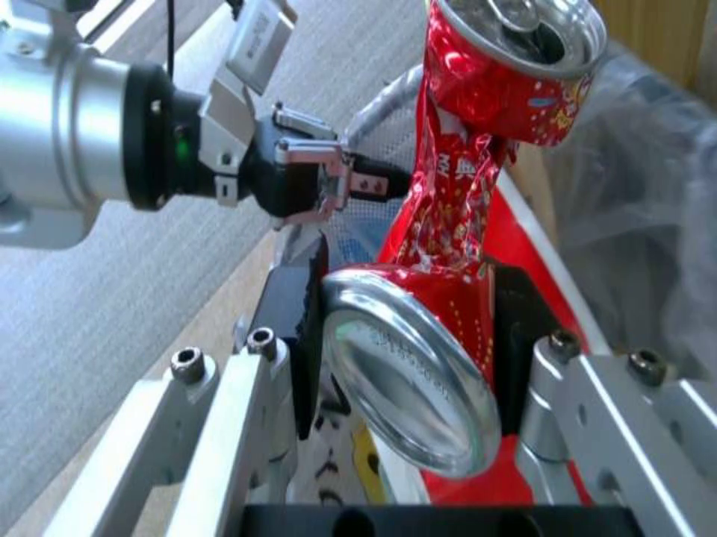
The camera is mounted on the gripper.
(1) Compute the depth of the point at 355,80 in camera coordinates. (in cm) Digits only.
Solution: 115.2
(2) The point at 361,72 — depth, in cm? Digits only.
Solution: 115.4
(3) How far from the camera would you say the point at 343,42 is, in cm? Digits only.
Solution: 132.3
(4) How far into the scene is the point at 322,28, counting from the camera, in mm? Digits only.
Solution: 1485
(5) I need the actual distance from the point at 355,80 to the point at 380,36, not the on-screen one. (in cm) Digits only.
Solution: 16.9
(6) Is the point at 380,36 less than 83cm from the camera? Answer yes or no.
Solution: no
